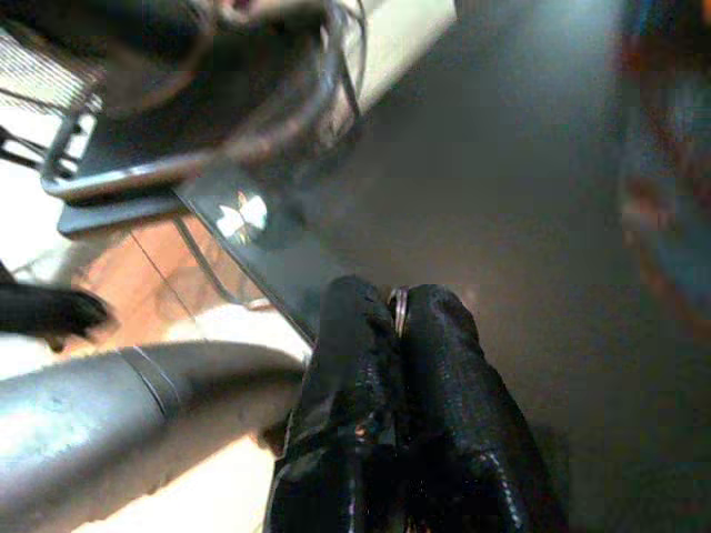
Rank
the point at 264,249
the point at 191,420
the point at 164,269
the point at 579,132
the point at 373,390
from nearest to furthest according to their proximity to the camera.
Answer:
the point at 373,390 < the point at 579,132 < the point at 264,249 < the point at 191,420 < the point at 164,269

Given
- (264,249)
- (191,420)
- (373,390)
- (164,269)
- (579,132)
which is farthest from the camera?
(164,269)

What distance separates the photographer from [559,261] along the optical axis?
175mm

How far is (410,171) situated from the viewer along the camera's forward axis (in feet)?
0.730

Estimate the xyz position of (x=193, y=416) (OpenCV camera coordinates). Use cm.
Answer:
(-12.2, 11.7, 33.9)

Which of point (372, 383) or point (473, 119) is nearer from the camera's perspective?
point (372, 383)

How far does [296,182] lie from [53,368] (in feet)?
0.689

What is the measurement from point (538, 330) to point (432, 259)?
0.177ft

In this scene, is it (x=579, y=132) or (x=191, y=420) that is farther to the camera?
(x=191, y=420)

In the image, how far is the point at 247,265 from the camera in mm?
240

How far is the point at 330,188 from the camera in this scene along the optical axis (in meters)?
0.240

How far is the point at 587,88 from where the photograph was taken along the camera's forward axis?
20.1cm

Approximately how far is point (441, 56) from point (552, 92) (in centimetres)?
6.8

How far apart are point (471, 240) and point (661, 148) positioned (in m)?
0.082

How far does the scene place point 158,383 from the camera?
32.8cm

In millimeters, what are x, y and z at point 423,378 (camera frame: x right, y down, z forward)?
(10, 18, 68)

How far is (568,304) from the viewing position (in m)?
0.167

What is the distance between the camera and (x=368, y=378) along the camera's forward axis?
62mm

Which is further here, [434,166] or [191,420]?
[191,420]

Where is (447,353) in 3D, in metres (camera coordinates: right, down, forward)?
(0.014, 0.014, 0.069)

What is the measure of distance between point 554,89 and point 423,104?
0.064 meters

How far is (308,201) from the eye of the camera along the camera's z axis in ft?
0.794
